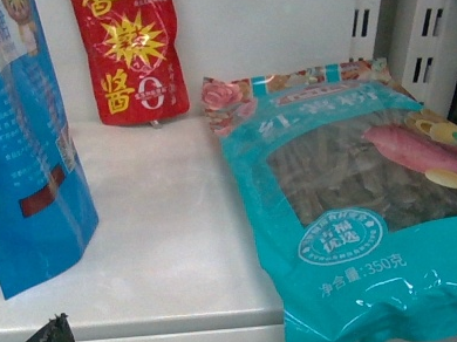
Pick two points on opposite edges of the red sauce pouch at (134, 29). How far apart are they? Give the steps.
True span ~ 9.2 cm
Edge pixels: (84, 43), (176, 19)
Apparent span = sqrt((176 - 84)**2 + (43 - 19)**2) = 95 px
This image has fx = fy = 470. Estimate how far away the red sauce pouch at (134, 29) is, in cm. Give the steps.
Distance from the camera = focal length * true span / apparent span = 470 * 9.2 / 95 = 45.5 cm
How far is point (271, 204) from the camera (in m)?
0.283
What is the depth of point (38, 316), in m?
0.230
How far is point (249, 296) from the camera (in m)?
0.236
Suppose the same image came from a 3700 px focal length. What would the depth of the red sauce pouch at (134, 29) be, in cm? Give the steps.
Distance from the camera = focal length * true span / apparent span = 3700 * 9.2 / 95 = 358.3 cm
